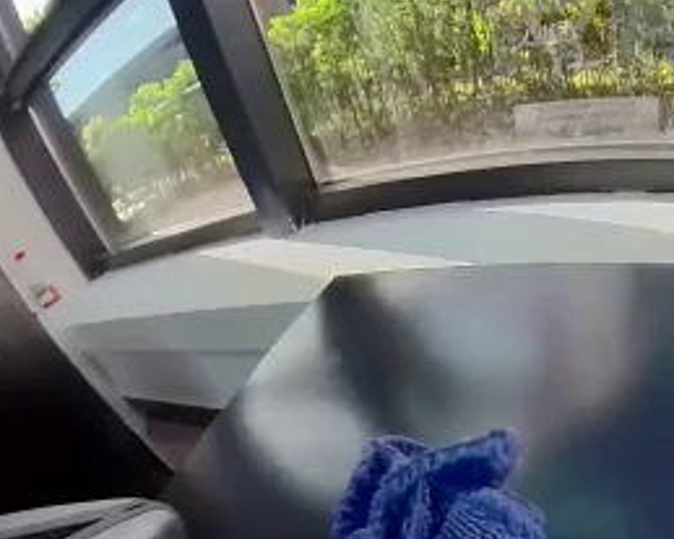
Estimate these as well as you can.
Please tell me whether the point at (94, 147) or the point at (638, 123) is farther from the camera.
The point at (94, 147)
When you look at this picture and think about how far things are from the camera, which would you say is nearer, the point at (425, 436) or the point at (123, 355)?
The point at (425, 436)
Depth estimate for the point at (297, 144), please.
About 84.5 centimetres
